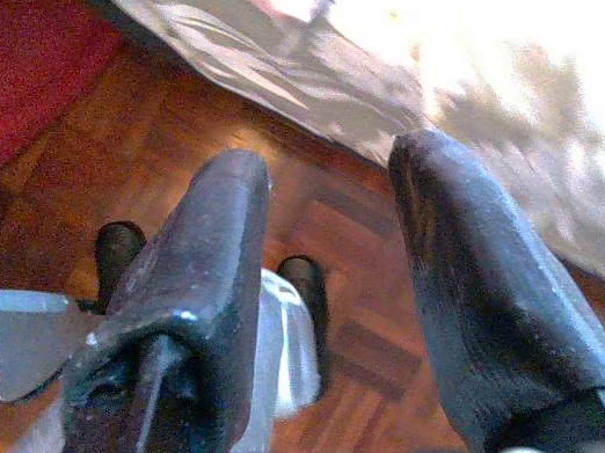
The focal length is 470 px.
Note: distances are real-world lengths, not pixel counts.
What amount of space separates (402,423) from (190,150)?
0.514 metres

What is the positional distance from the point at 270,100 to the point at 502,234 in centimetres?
43.3

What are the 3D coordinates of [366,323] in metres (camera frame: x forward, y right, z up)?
(0.690, 0.095, -0.146)

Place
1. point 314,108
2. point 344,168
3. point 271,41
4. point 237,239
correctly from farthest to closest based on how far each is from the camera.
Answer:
point 344,168 > point 314,108 > point 271,41 > point 237,239

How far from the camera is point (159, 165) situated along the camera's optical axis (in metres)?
0.671

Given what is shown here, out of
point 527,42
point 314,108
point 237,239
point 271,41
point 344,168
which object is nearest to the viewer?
point 237,239

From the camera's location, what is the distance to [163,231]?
0.070m

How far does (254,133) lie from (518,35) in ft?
1.475

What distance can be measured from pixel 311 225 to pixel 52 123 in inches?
15.62

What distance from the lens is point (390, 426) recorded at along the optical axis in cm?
69.6

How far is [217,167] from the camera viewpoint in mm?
82

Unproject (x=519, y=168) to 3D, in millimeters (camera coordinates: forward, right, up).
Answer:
(360, 174, 46)

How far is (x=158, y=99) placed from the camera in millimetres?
666

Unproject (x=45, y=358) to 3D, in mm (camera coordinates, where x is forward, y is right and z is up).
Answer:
(411, -222, -114)

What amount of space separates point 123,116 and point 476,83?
0.531 meters

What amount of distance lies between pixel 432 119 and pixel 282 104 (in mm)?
180

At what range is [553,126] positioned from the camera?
0.993 ft

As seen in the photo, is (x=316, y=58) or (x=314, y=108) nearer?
(x=316, y=58)

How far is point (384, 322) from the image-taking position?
69.0 centimetres

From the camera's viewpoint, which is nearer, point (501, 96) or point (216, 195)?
point (216, 195)

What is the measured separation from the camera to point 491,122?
322 millimetres

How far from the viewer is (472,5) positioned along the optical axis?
0.864ft

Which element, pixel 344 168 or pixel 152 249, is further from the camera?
pixel 344 168
